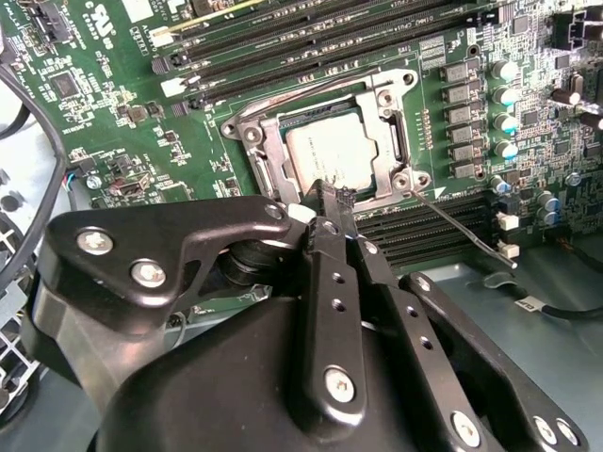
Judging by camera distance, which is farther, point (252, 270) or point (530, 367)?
point (530, 367)

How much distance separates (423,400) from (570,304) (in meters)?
0.17

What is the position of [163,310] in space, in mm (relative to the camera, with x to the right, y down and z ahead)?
(-26, 17, 71)

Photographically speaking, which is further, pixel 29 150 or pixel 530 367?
pixel 29 150

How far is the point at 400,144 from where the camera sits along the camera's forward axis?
0.648 feet

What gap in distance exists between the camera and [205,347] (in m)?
0.07

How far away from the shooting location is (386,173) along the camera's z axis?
20.0 centimetres

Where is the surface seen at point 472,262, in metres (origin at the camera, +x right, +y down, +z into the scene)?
(0.109, 0.024, 0.235)

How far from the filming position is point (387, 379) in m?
0.08

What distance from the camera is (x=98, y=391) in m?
0.07

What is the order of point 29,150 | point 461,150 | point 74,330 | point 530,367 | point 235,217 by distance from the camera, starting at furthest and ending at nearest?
1. point 29,150
2. point 461,150
3. point 530,367
4. point 235,217
5. point 74,330

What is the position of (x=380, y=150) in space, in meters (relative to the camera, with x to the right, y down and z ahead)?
(0.042, -0.039, 0.194)

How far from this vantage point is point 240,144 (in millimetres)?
202

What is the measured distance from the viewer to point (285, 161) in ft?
0.65

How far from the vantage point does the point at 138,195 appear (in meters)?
0.22

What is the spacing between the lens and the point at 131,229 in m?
0.08

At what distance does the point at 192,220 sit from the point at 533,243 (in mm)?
218

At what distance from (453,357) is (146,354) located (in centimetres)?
7.9

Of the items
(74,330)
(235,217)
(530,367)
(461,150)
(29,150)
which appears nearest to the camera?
(74,330)

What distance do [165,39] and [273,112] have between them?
0.200 feet

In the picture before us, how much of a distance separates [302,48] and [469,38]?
0.258ft

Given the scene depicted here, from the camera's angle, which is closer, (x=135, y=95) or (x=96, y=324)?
(x=96, y=324)

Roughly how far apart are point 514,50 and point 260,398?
0.634 feet
